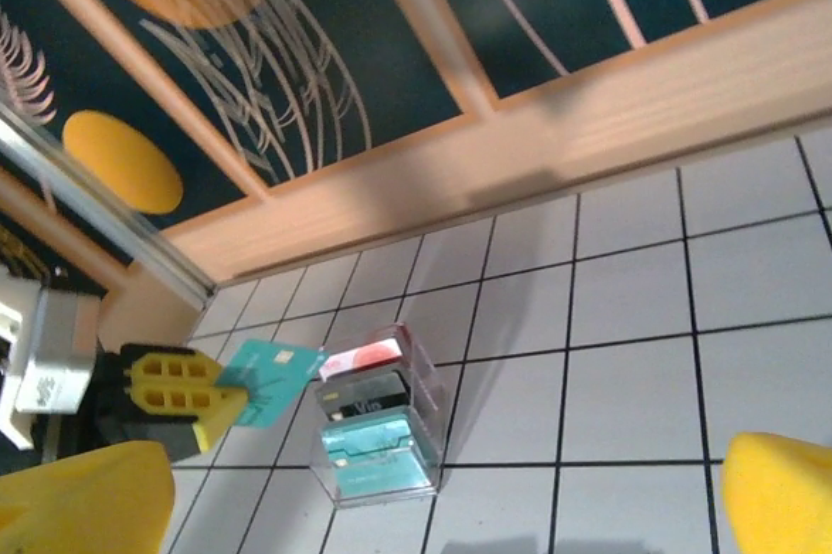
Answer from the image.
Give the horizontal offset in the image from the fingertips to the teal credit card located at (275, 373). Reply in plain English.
Roughly 0.093 m to the left for the teal credit card located at (275, 373).
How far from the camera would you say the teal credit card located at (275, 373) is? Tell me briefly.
0.325 m, roughly.
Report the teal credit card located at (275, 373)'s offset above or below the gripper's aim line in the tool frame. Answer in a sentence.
In the tool frame, the vertical correction needed to align with the teal credit card located at (275, 373) is 0.130 m down.
